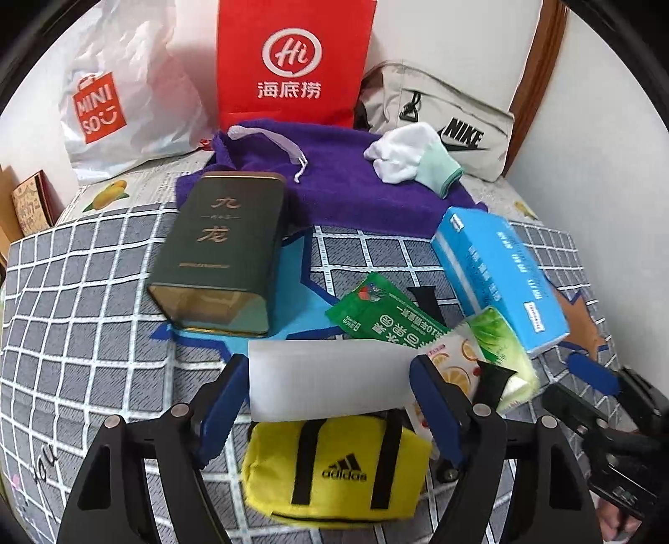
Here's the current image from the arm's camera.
Looking at this photo, is the grey Nike bag at column 443, row 121 farther from the camera than the dark green tea tin at column 222, row 251? (Y/N)
Y
What is the true 3D distance from the purple towel at column 360, row 184 to the dark green tea tin at column 222, row 251?
about 9 inches
Figure out whether the white foam block at column 330, row 379 or the white-and-mint sock at column 412, row 161 is nearer the camera.
the white foam block
